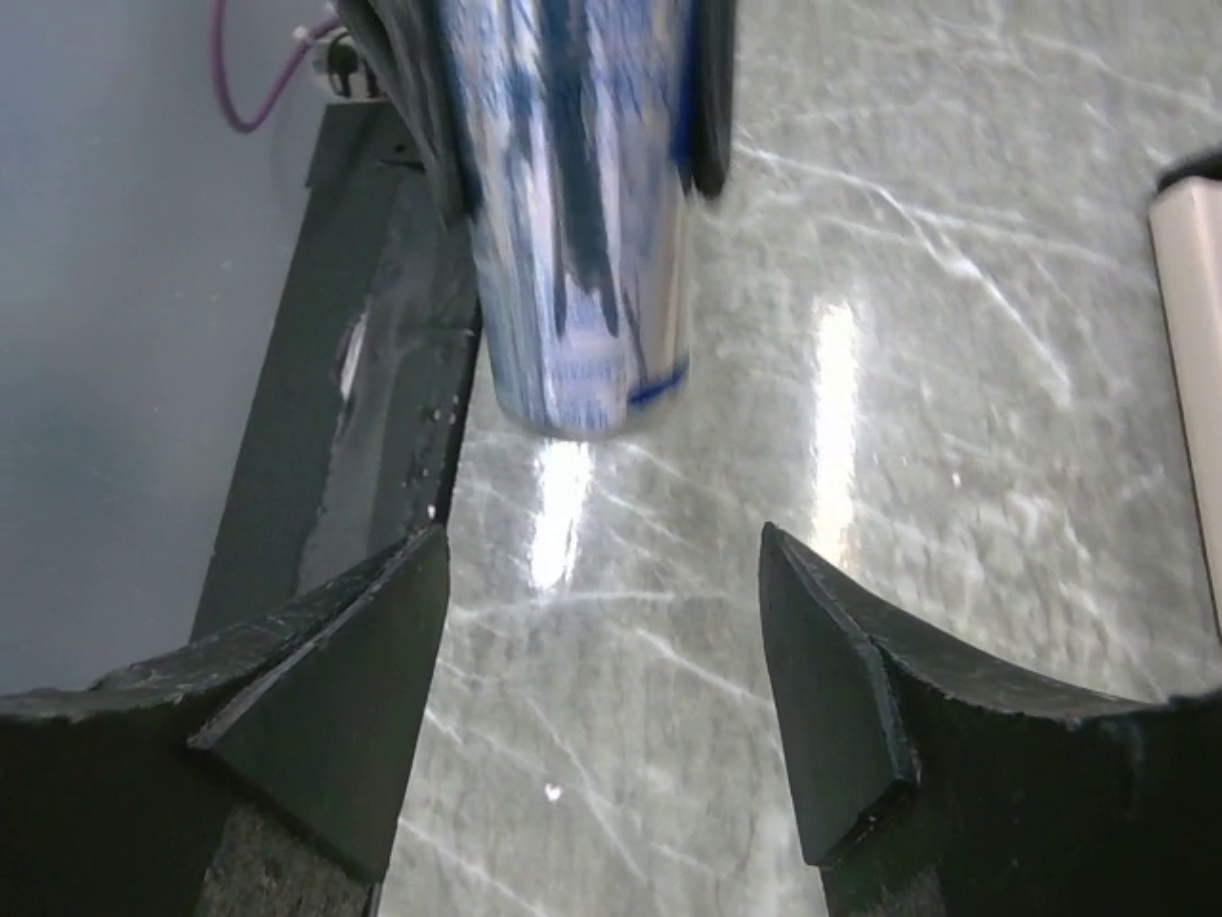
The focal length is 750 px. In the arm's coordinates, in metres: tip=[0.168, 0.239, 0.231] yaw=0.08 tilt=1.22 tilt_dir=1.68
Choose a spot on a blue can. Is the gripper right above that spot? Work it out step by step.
Blue can: at (569, 90)
Going straight down, the gripper lands at: (660, 650)
Offset right in the image ≈ -0.001 m
Offset up in the image ≈ 0.075 m
Image right, in the arm's axes = (cos(yaw), sin(yaw)) = (cos(0.08), sin(0.08)) = (0.997, 0.080)
Image up, in the arm's axes = (-sin(yaw), cos(yaw)) = (-0.080, 0.997)
Move = offset right · image right + offset up · image up = -0.001 · (0.997, 0.080) + 0.075 · (-0.080, 0.997) = (-0.007, 0.075) m
New position = tip + move = (0.168, 0.239) + (-0.007, 0.075) = (0.161, 0.314) m
Length of the move = √((-0.007)² + 0.075²) = 0.075 m
Lined up (within 0.02 m)? 0.075 ≥ 0.02, so no
